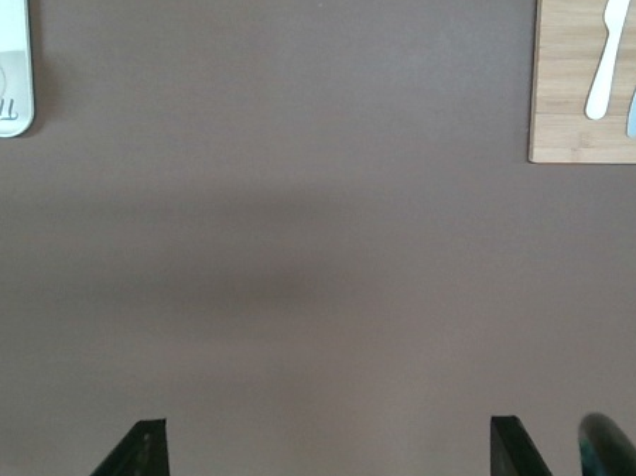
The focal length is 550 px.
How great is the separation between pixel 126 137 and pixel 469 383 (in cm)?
50.5

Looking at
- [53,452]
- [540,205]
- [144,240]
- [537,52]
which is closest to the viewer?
[537,52]

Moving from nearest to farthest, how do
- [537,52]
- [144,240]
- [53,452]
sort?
[537,52] < [144,240] < [53,452]

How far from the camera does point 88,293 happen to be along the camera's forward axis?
68.5cm

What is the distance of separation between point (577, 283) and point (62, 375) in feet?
2.113

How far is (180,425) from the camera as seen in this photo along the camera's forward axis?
71.4 cm

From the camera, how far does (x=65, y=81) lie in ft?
2.079

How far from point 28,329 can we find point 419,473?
52.2 centimetres

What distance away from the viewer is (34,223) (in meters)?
0.672

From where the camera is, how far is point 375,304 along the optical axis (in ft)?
2.165

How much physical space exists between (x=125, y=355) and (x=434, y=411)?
392mm

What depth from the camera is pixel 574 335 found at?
2.125 ft

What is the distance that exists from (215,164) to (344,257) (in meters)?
0.184

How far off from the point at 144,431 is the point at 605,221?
0.610m

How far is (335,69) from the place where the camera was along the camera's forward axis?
0.606m

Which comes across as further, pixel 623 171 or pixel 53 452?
pixel 53 452

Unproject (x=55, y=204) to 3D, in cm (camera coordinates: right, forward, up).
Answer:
(-30.5, 66.5, 4.0)

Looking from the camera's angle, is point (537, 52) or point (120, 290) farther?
point (120, 290)

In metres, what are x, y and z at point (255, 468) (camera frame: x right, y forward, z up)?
(-0.080, 0.719, -0.297)

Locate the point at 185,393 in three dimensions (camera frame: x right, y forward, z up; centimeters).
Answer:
(-16.4, 70.3, -19.4)

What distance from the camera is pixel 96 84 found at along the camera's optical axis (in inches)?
24.86

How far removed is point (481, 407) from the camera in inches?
26.66

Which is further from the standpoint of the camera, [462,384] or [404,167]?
[462,384]
